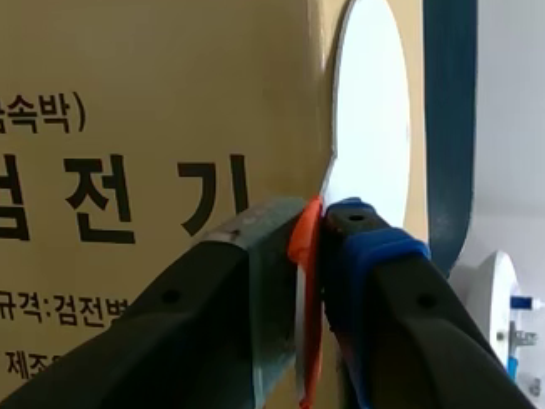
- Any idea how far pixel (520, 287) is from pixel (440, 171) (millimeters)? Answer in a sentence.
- A straight line from pixel (520, 287) to pixel (440, 171) would be 2114 millimetres long.
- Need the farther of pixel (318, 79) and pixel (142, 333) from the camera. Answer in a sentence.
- Of pixel (318, 79) and pixel (142, 333), the more remote from the camera is pixel (318, 79).
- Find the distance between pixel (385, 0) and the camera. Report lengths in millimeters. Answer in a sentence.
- Looking through the camera, pixel (385, 0) is about 155 millimetres away.
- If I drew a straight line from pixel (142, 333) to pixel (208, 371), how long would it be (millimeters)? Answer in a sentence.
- Pixel (208, 371) lies at a distance from pixel (142, 333) of about 13 millimetres.
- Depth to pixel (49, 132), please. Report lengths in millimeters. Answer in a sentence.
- The distance from the camera to pixel (49, 132) is 151 millimetres.
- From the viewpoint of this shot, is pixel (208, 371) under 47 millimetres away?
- No
